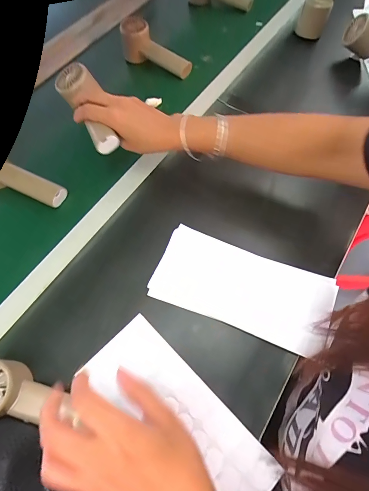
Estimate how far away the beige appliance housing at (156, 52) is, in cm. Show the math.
Opposite edges: (121, 21), (184, 79)
Real size ≈ 16.6 cm
Size in the image = √((184 − 121)² + (79 − 21)²) = 86 px
Focal length ≈ 290 px
Distance = focal length × real size ÷ size in the image = 290 × 16.6 ÷ 86 = 56.0 cm
